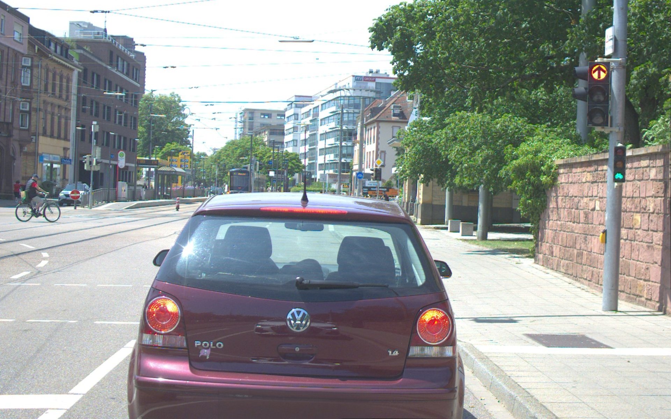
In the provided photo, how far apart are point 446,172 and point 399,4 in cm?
2442

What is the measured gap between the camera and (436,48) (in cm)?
2630

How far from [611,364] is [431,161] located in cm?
4320

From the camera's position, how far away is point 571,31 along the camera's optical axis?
27.0m

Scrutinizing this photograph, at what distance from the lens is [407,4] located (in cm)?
2866

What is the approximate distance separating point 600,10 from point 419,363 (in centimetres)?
2039

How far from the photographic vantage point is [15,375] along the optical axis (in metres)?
9.14

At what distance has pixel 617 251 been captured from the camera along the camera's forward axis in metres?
18.0

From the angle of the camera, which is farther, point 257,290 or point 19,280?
point 19,280

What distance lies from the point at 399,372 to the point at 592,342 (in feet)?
23.0

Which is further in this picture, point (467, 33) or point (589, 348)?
point (467, 33)

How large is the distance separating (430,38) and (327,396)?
24.0m

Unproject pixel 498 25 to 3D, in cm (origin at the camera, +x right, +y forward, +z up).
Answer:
(379, 2742, 409)

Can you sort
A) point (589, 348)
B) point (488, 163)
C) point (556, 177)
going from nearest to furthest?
point (589, 348) < point (556, 177) < point (488, 163)

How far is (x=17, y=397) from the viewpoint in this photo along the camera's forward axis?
27.3 ft

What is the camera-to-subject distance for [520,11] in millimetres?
24117

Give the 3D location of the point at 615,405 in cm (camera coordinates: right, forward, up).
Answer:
(193, 820, -136)

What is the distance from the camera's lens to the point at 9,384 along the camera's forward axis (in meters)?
8.79

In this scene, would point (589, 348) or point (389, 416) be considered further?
point (589, 348)

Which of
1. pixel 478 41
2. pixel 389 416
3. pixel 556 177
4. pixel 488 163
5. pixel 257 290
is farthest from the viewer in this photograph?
pixel 488 163

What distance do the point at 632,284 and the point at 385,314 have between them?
39.7ft

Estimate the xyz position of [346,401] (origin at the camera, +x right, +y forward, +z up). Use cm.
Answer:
(6, 533, -87)

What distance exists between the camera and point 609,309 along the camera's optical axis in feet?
51.5
